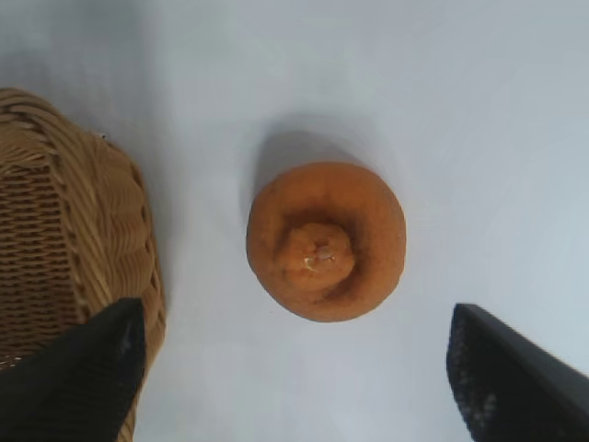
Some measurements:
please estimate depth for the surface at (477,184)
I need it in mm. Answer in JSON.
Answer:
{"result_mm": 244}
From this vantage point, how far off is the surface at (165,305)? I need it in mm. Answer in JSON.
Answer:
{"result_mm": 288}
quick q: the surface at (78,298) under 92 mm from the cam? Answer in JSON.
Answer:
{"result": false}
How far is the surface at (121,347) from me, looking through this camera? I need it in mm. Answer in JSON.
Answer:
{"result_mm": 105}
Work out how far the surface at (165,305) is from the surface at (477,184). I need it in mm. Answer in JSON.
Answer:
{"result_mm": 194}
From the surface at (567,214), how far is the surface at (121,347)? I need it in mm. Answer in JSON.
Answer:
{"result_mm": 221}
